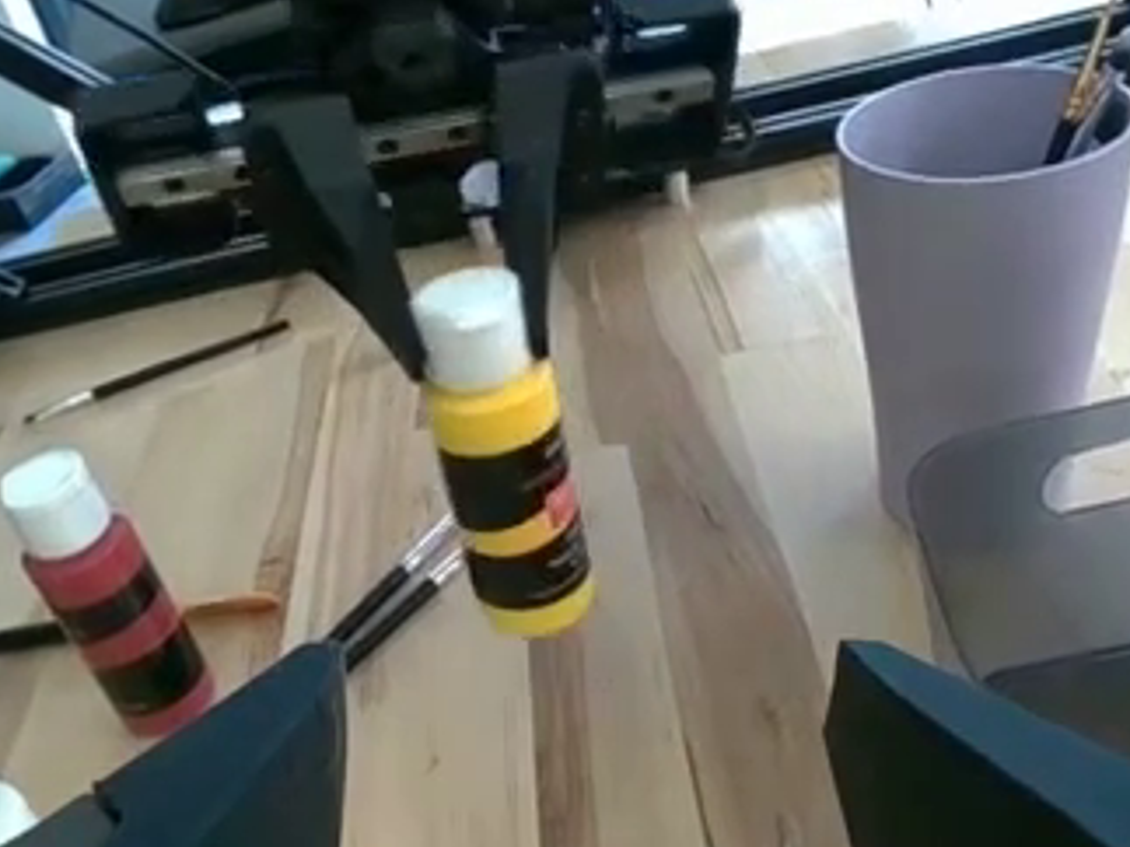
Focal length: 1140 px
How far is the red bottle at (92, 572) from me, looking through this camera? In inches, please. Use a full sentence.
In this image, the depth of the red bottle at (92, 572) is roughly 13.2 inches.

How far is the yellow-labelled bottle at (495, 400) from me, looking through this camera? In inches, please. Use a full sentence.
In this image, the depth of the yellow-labelled bottle at (495, 400) is roughly 10.8 inches.

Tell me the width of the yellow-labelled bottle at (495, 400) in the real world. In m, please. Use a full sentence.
The real width of the yellow-labelled bottle at (495, 400) is roughly 0.031 meters.

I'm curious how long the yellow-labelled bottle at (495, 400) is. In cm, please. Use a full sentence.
The longest visible dimension of the yellow-labelled bottle at (495, 400) is 10.0 centimeters.

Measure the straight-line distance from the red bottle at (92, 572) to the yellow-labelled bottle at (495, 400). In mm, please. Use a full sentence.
In the real scene, the red bottle at (92, 572) and the yellow-labelled bottle at (495, 400) are separated by 141 millimeters, point to point.

